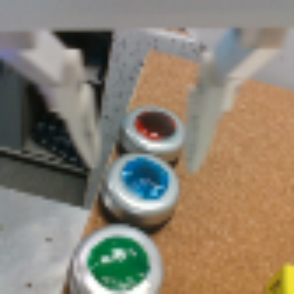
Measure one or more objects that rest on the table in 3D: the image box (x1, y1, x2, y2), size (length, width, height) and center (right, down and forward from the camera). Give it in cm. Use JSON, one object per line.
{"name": "blue silver round button", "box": [102, 154, 178, 228], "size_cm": [6.5, 6.1, 4.3], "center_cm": [-0.9, 4.3, 33.1]}

